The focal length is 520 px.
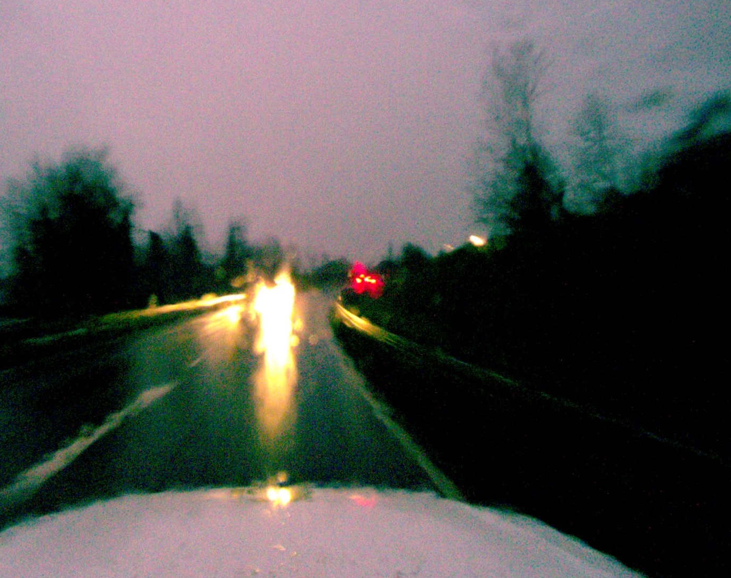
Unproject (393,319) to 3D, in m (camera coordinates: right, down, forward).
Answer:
(1.07, 1.44, 25.46)

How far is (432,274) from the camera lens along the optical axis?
30490 millimetres

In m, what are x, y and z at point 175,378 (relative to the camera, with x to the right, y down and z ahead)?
(-3.22, 1.49, 8.24)

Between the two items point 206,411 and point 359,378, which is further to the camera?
point 359,378

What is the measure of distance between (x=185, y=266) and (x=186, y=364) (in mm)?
28400

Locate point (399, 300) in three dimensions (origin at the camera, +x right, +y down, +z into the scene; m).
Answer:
(1.64, 0.67, 31.64)

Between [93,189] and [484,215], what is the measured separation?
931 inches

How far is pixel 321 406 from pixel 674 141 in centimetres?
1421

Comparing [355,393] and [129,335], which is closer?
[355,393]

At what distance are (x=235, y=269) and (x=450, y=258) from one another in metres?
27.4

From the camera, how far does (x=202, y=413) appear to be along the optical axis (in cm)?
625

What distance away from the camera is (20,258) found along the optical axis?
38.3 metres

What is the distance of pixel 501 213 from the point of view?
32.0 meters

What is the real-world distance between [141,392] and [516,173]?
76.8ft

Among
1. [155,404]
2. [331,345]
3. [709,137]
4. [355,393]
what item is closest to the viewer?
[155,404]

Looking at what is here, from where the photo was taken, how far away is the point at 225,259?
169 ft

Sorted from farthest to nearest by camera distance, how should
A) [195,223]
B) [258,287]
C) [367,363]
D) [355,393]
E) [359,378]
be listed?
[258,287]
[195,223]
[367,363]
[359,378]
[355,393]

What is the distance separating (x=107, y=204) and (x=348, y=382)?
728 inches

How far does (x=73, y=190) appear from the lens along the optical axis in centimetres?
2122

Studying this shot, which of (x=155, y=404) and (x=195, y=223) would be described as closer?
(x=155, y=404)

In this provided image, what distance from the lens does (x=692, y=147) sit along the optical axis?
52.1 feet

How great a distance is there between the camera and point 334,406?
6.80 m

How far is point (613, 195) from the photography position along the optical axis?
69.5 feet
